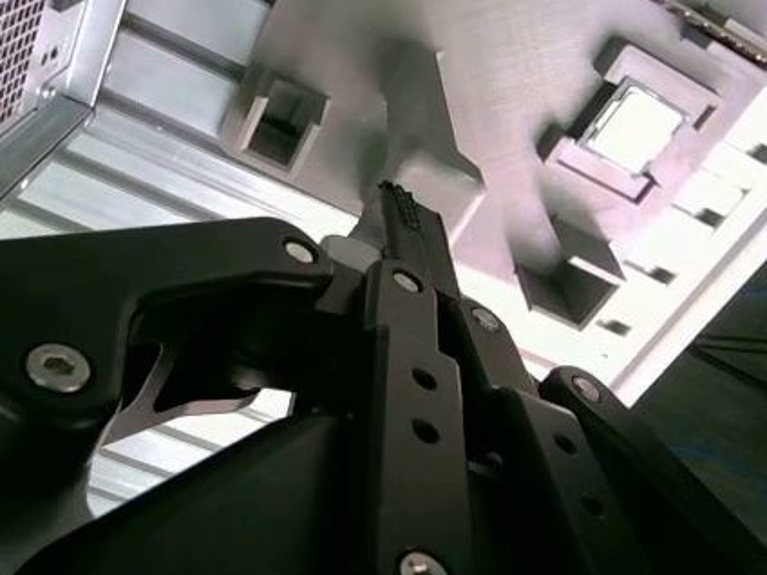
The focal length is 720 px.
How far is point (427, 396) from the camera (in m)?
0.094
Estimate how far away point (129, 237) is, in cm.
10.4
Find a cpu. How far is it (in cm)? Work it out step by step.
Location: (634, 127)
Opposite edges: (610, 159), (656, 97)
Size in the image = √((656 - 610)² + (159 - 97)²) = 77 px
True size ≈ 3.4 cm
Depth = focal length · true size / size in the image = 720 · 3.4 / 77 = 31.8 cm
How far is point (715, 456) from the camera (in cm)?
161.3
